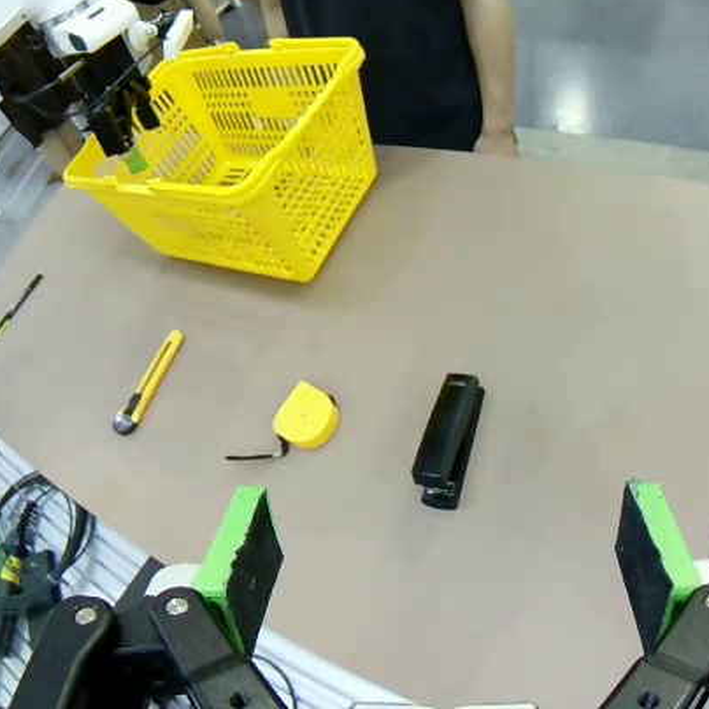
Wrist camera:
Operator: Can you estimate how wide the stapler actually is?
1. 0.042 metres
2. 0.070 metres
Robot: 1. 0.042 metres
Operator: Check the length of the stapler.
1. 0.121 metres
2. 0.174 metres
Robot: 1. 0.121 metres
